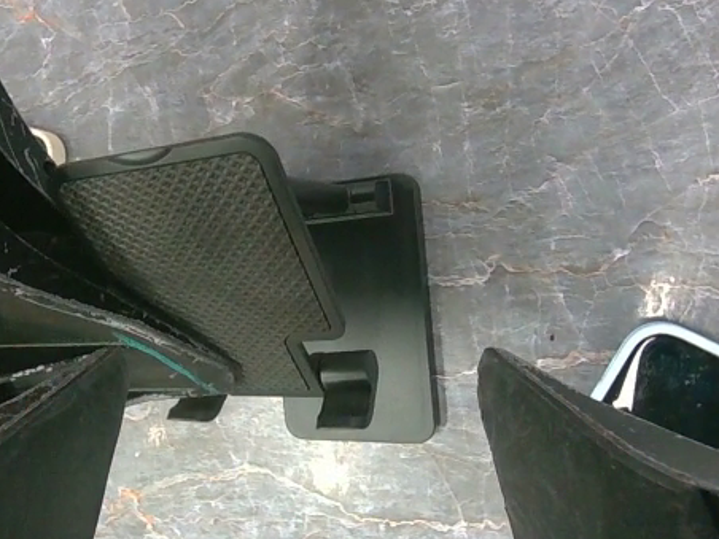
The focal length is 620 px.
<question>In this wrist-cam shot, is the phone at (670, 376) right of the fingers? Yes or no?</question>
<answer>Yes</answer>
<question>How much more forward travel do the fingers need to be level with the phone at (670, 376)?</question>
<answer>Still 34 mm.</answer>
